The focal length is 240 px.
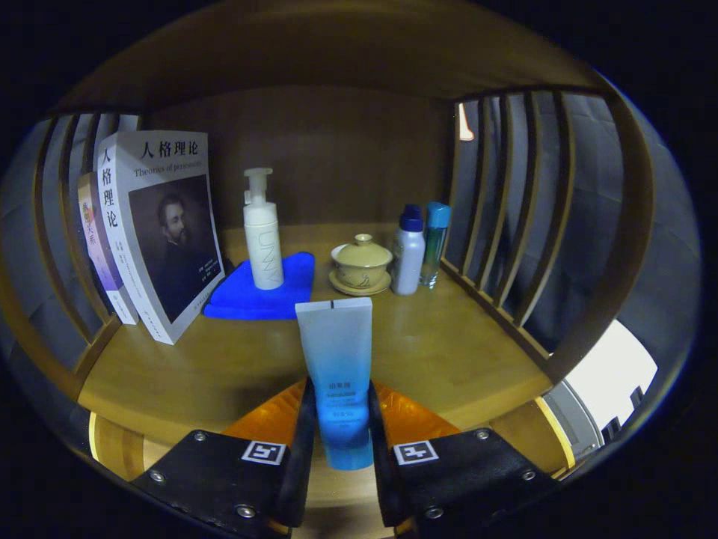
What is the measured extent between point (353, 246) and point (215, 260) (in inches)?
8.21

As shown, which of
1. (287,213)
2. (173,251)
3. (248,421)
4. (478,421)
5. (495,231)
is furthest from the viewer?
(287,213)

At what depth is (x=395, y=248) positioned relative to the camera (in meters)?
0.337

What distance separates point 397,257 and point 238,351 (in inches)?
9.51

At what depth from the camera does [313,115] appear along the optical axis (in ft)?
1.030

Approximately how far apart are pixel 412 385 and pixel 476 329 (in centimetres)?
12.9

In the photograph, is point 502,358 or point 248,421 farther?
point 502,358

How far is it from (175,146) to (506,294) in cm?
46.5

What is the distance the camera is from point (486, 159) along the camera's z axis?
29.4 cm

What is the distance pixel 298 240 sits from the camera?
41.8 centimetres

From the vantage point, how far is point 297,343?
0.248 metres

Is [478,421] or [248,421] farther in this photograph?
[478,421]

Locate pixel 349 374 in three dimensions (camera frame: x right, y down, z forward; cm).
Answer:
(-0.4, 6.6, 12.3)

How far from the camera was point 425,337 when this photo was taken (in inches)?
10.54

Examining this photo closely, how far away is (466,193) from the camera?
0.380m

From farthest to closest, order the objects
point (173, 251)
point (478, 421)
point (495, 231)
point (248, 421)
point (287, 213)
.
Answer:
point (287, 213), point (495, 231), point (173, 251), point (478, 421), point (248, 421)

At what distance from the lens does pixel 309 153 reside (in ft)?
1.142

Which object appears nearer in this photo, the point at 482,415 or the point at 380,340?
the point at 482,415

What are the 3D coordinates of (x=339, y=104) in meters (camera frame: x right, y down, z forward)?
(-0.025, -0.308, 0.310)

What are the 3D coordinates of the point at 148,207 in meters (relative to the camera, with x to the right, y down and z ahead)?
(-0.206, -0.075, 0.169)

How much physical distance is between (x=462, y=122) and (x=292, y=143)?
0.987ft

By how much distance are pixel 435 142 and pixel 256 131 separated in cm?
30.5

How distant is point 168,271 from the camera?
213 millimetres
